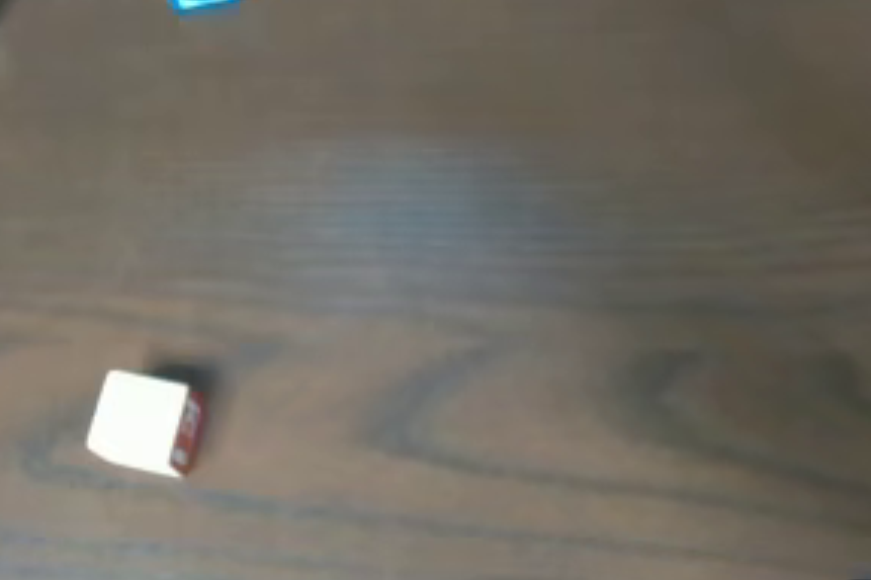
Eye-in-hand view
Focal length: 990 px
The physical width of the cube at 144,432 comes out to 3.8 centimetres.
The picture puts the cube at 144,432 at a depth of 35.2 centimetres.
